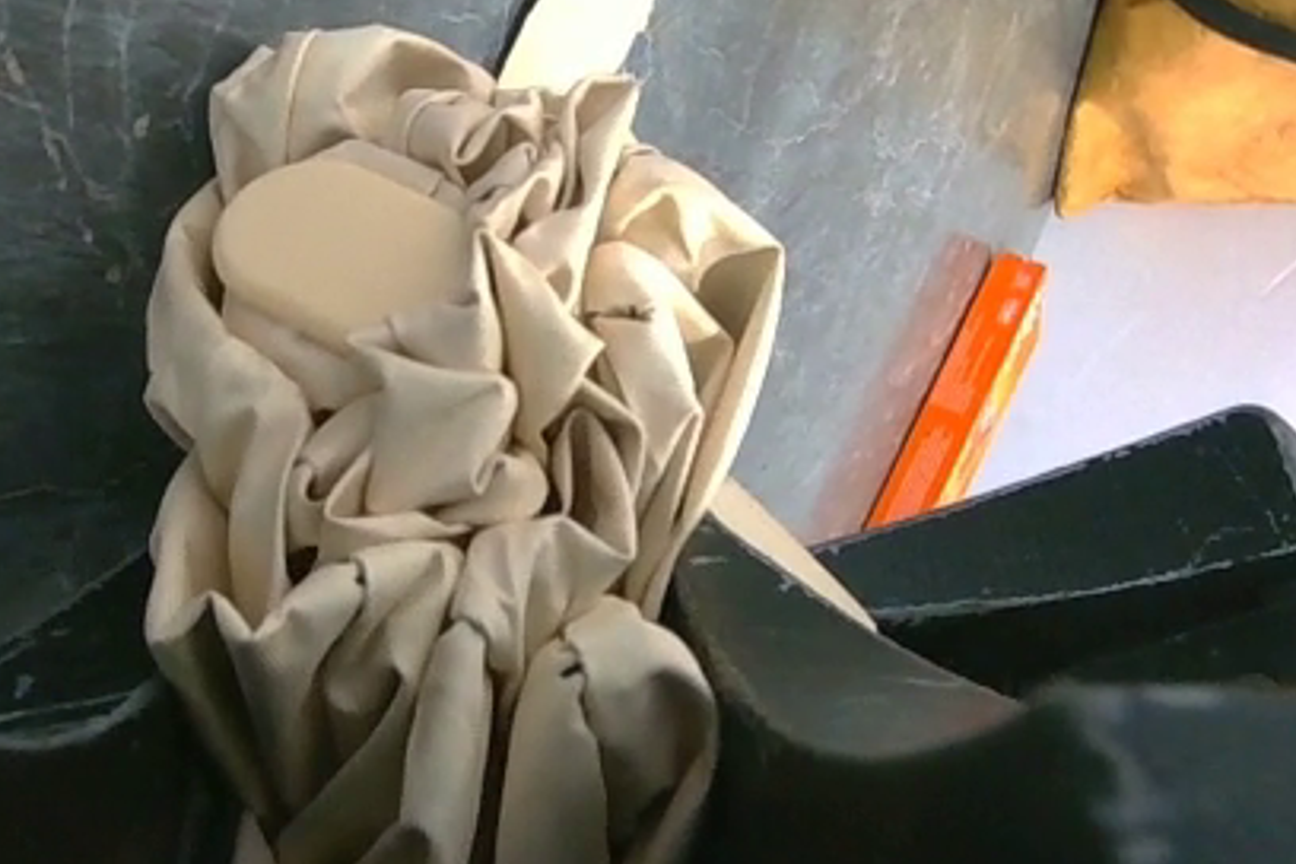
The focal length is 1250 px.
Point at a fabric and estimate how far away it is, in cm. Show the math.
Position in the image: (417, 532)
Edges: (159, 512), (666, 583)
Size in the image = sqrt((666 - 159)^2 + (583 - 512)^2) = 512 px
True size ≈ 3.9 cm
Depth = focal length * true size / size in the image = 1250 * 3.9 / 512 = 9.5 cm
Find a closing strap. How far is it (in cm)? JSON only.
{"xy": [1230, 20], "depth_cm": 52.8}
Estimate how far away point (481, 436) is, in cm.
9.2
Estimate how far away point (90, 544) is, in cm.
13.2
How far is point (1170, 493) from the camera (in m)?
0.162
